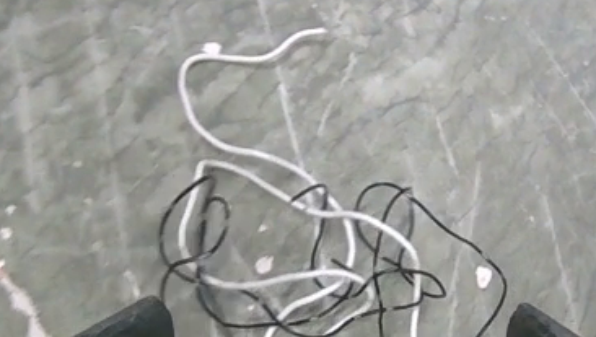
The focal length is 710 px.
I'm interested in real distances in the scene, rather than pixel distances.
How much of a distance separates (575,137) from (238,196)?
0.618 feet

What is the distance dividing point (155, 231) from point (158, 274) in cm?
1.7

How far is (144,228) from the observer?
27.9 centimetres

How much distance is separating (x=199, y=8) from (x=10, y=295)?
0.141 m

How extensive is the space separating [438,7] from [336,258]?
0.144m

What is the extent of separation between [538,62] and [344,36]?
0.112 meters

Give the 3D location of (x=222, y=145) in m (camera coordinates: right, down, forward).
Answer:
(-0.030, -0.009, 0.294)

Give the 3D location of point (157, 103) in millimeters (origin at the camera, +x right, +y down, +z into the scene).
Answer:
(-56, -26, 295)

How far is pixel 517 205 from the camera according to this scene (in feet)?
1.117

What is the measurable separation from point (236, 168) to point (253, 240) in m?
0.031

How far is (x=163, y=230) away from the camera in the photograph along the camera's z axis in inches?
10.97

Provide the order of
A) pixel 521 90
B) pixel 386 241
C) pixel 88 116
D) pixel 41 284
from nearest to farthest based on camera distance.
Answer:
1. pixel 41 284
2. pixel 88 116
3. pixel 386 241
4. pixel 521 90

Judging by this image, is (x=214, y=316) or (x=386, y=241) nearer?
(x=214, y=316)

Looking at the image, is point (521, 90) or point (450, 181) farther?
point (521, 90)

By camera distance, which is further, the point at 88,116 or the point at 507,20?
the point at 507,20

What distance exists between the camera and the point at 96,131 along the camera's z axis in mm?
284

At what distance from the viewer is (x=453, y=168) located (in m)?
0.334

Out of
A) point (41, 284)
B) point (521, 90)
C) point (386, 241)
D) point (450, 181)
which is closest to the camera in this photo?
point (41, 284)

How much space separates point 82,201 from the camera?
0.274 metres

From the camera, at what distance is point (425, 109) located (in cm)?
33.8

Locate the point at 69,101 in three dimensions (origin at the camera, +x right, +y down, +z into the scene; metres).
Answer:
(-0.087, -0.025, 0.284)

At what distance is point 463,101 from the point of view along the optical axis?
34.7 cm

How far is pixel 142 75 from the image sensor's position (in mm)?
297
